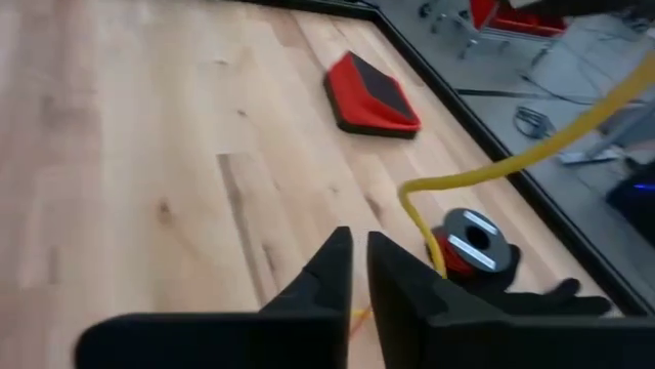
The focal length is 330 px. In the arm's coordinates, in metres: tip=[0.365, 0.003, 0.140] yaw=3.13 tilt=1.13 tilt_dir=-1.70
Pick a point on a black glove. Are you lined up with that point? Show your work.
Black glove: pixel (558, 302)
Where the gripper would land, going straight down: (286, 368)
Gap right in the picture ≈ 0.238 m
Gap up in the picture ≈ 0.067 m
Picture right, in the arm's axes = (cos(yaw), sin(yaw)) = (cos(3.13), sin(3.13)) = (-1.000, 0.012)
Picture up, in the arm's axes = (-sin(yaw), cos(yaw)) = (-0.012, -1.000)
Move = gap right · picture right + gap up · picture up = 0.238 · (-1.000, 0.012) + 0.067 · (-0.012, -1.000) = (-0.239, -0.064) m
Goal = tip + move = (0.365, 0.003) + (-0.239, -0.064) = (0.126, -0.061) m
Length of the move = √((-0.239)² + (-0.064)²) = 0.247 m
Lined up (within 0.02 m)? 0.247 ≥ 0.02, so no
